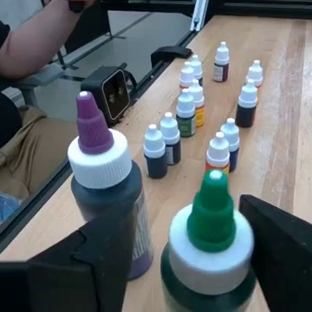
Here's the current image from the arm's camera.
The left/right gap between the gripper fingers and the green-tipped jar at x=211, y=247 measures five millimetres right.
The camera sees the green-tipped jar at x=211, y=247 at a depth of eighty-seven millimetres.
